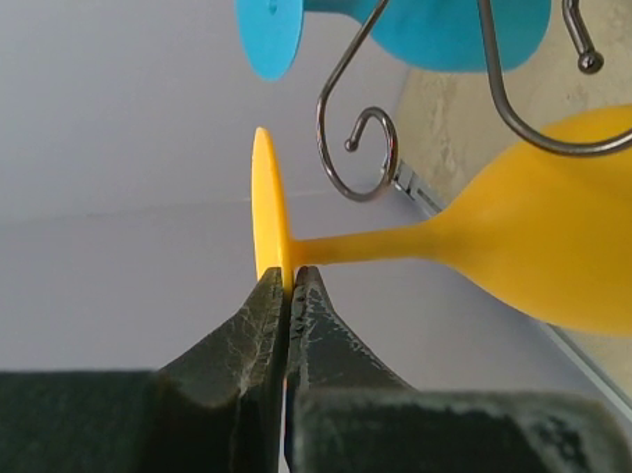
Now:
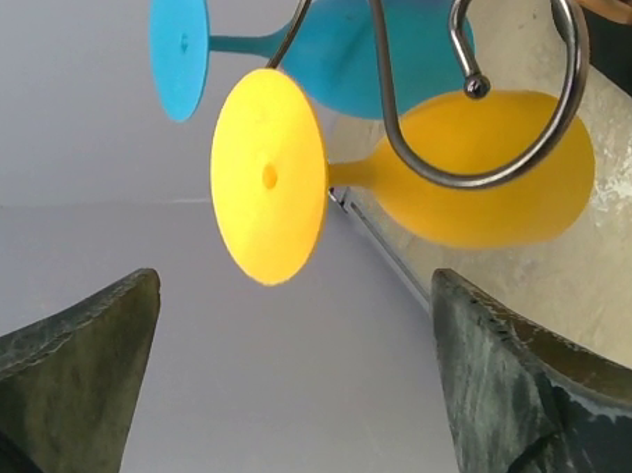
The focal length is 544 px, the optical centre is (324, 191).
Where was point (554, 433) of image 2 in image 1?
on the gripper
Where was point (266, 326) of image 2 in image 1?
[347, 312]
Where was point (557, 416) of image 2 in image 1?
on the gripper
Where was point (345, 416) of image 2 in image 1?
hidden
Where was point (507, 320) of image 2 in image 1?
on the gripper
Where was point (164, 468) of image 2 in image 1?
hidden
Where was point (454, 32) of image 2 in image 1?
moved
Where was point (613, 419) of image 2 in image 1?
on the gripper
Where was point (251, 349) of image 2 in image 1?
hidden
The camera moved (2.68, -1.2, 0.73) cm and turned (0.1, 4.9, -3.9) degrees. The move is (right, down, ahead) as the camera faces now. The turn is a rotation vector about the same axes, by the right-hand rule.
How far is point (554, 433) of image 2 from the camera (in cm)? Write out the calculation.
In image 1: it moves with the camera, so can't triangulate
Depth by eye: about 7.2 cm
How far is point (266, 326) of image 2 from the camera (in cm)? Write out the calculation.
In image 1: (347, 312)
Lens distortion: small
With the camera's turn undone = (347, 312) rotated by (-0.1, -4.9, 3.9) degrees = (292, 313)
Shift in x = 292 - 266 = 26 px
Pixels from centre = 292 - 324 = -32 px
Depth = (focal length * move right - pixels from centre * move ahead) / shift = (544 * 2.68 - (-32) * 0.73) / 26 = (1457.92 - (-23.36)) / 26 = 1481.28 / 26 = 57.0 cm
